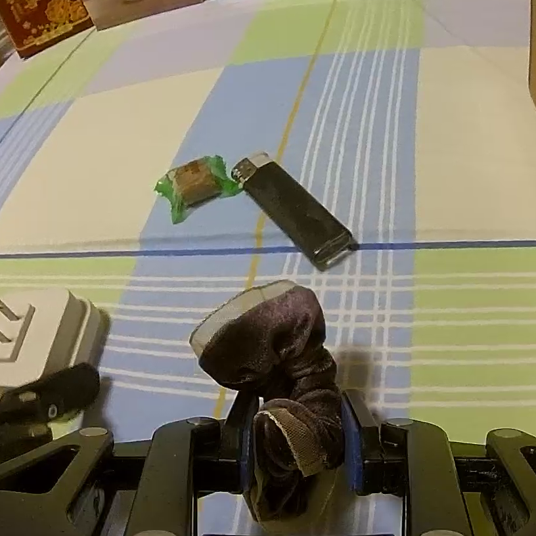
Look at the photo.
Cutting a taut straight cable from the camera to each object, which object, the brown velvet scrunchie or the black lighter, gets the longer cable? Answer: the black lighter
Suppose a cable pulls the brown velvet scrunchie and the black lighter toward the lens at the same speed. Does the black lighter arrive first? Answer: no
